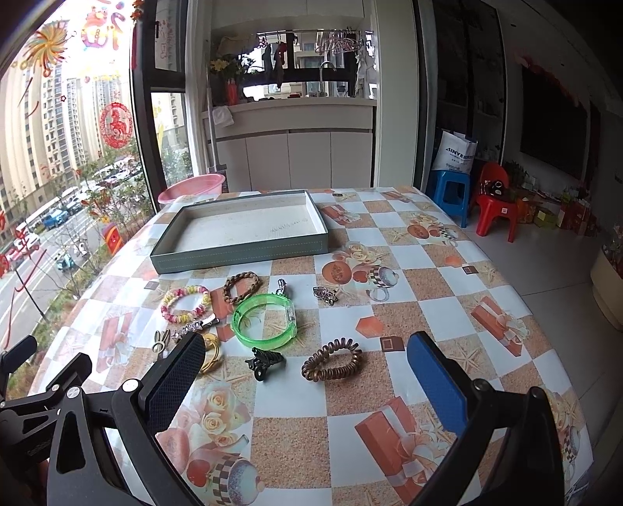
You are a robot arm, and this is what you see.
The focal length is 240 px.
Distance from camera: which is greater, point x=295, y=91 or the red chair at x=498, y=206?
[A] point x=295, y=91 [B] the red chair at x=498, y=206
A
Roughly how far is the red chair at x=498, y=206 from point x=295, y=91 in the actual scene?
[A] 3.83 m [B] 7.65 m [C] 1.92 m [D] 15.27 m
C
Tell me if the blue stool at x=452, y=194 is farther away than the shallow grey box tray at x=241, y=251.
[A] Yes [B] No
A
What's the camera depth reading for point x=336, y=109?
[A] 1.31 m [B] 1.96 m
A
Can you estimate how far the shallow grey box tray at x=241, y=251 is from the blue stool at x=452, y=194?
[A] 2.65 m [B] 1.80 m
B
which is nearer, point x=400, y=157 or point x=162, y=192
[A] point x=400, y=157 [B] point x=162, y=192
B
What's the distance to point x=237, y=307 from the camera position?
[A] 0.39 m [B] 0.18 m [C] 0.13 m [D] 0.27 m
D
